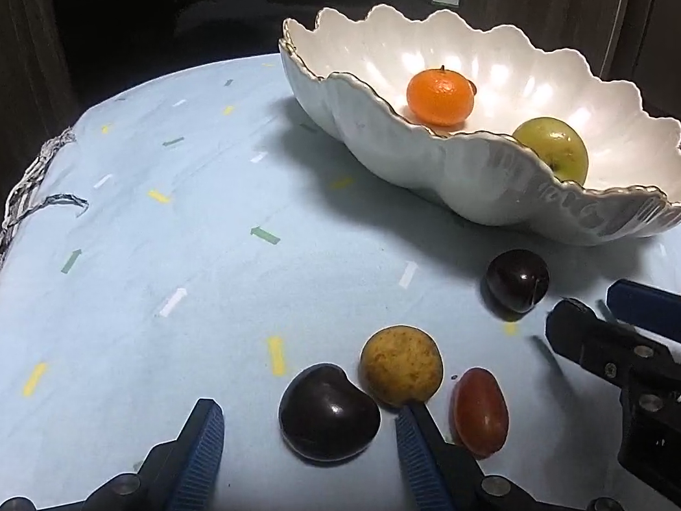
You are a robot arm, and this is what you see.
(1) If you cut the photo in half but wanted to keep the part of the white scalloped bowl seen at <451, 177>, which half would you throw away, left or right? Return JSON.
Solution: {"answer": "left"}
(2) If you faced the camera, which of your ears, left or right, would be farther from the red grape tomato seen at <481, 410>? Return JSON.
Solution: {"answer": "right"}
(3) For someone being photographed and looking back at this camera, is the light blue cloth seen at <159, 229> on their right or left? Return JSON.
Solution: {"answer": "right"}
